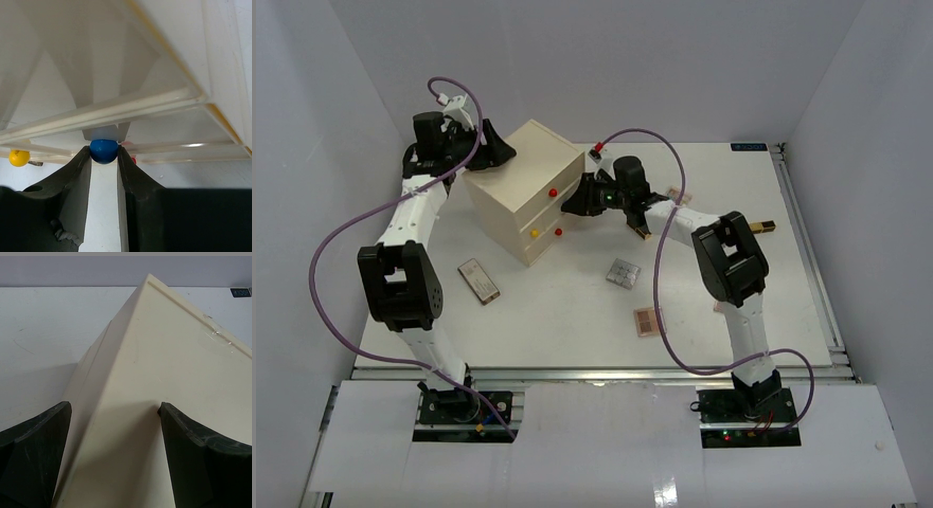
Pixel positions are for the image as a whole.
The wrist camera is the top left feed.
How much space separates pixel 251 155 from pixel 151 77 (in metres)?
0.155

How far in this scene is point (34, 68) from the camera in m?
0.064

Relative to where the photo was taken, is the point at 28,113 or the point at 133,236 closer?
the point at 133,236

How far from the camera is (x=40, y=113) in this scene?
0.101 m

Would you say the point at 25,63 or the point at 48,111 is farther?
the point at 48,111

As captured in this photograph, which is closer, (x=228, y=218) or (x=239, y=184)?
(x=228, y=218)

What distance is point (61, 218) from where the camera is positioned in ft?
0.202

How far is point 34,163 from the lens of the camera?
1.183 ft

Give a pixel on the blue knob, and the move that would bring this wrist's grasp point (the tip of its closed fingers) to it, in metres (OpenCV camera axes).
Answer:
(103,149), offset (0.001, -0.004, -0.017)

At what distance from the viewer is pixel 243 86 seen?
0.635 feet

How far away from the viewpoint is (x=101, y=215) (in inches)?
10.44

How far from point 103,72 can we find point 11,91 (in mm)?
41

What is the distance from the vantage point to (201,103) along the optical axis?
0.067 meters

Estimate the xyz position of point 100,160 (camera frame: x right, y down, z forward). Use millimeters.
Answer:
(-17, 23, 136)

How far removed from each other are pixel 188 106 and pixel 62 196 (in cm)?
5.0

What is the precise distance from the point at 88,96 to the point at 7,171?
44.6 cm

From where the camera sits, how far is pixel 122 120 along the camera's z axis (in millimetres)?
82

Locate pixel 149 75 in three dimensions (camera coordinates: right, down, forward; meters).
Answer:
(0.007, -0.016, 0.065)
